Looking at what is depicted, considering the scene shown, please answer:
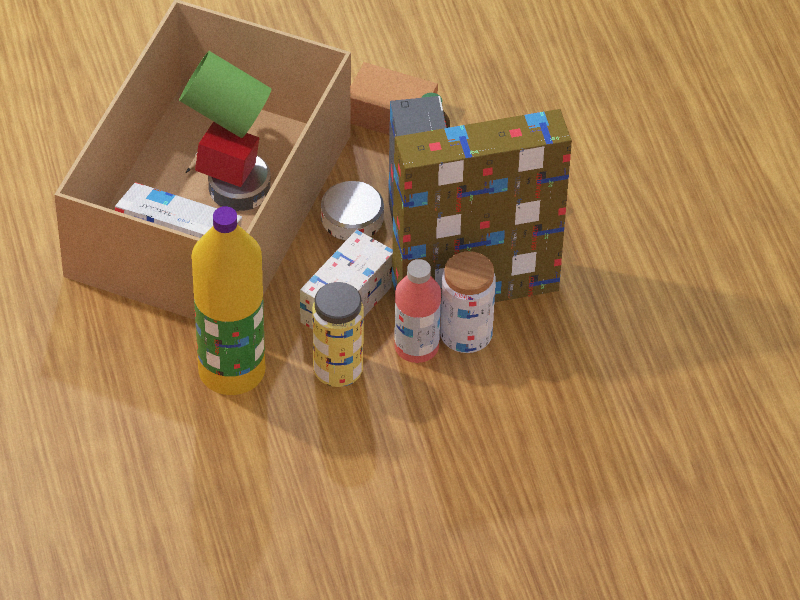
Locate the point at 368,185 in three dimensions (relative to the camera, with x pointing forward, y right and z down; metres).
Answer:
(4.299, -0.043, -0.156)

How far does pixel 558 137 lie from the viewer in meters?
3.997

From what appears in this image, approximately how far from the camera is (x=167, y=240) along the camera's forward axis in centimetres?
408.4

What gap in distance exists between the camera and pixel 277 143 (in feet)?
14.390

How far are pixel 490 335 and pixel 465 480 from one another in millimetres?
224

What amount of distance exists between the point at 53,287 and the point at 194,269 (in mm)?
340

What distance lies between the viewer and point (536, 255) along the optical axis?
416.1 cm

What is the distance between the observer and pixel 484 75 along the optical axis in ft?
14.682

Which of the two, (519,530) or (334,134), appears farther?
(334,134)

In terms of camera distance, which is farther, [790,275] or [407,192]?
[790,275]

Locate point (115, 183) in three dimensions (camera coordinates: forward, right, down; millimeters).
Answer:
(4308, -388, -159)

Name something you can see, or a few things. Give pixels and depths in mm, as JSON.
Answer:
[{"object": "bottle", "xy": [417, 314], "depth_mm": 4075}]

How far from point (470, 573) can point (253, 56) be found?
83.4 cm

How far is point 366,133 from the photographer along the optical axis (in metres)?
4.404

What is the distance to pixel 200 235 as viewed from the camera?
414.5cm

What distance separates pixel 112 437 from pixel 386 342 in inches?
15.22

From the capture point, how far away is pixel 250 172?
4306 millimetres
